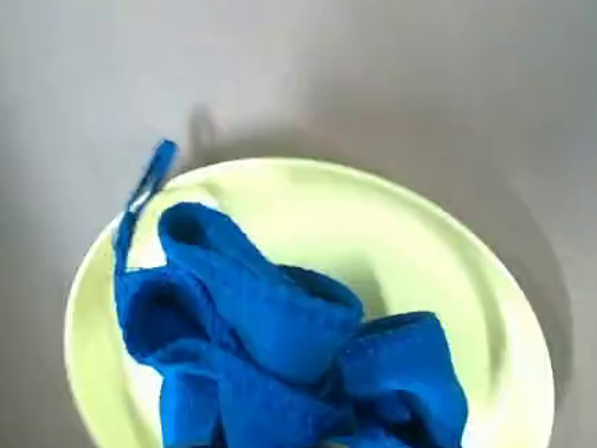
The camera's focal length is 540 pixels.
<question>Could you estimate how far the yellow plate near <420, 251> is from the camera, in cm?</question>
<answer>About 19.1 centimeters.</answer>
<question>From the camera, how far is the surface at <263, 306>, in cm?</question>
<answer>About 11.6 centimeters.</answer>
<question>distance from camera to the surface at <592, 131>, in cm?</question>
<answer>About 17.1 centimeters.</answer>
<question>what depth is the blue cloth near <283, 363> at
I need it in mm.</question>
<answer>About 116 millimeters.</answer>
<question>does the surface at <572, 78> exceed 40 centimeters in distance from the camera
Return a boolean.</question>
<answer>False</answer>
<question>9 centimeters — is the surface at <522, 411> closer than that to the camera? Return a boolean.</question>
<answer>False</answer>
